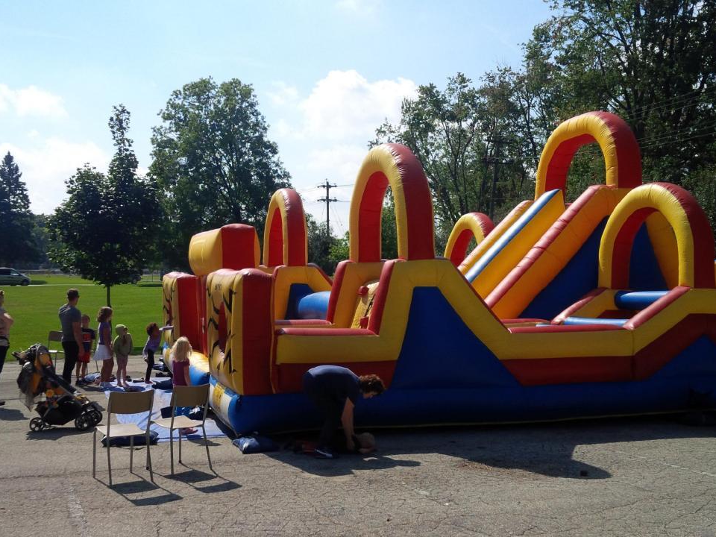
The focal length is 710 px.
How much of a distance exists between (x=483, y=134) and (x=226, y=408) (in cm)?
3500

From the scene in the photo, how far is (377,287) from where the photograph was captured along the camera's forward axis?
8.36 m

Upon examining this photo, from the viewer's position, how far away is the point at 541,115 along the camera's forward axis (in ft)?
131

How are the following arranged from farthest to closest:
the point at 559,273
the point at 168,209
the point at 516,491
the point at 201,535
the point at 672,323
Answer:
the point at 168,209, the point at 559,273, the point at 672,323, the point at 516,491, the point at 201,535

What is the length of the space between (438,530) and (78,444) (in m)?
4.35

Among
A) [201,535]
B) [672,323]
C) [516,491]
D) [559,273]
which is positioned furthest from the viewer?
[559,273]

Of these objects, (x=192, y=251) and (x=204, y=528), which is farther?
(x=192, y=251)

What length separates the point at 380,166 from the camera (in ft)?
30.6

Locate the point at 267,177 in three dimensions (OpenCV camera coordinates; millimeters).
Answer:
(-5558, -5598, 43355)

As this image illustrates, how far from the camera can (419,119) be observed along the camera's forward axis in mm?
41127

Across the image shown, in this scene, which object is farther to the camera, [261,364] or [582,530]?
[261,364]

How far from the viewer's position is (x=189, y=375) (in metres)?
9.65

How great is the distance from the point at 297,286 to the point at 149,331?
2.84 meters

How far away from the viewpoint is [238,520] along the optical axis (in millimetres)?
4988

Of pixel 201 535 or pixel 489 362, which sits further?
pixel 489 362

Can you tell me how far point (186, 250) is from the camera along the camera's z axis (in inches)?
1724

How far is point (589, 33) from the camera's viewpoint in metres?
30.1

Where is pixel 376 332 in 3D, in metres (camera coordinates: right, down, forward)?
(0.20, 0.72, 8.04)

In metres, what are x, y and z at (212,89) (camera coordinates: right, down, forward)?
(-8.94, -11.04, 43.45)

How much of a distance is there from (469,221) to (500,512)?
1084 centimetres

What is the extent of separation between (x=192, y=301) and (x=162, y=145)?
33647 millimetres

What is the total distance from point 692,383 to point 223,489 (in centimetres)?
613

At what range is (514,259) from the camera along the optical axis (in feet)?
39.2
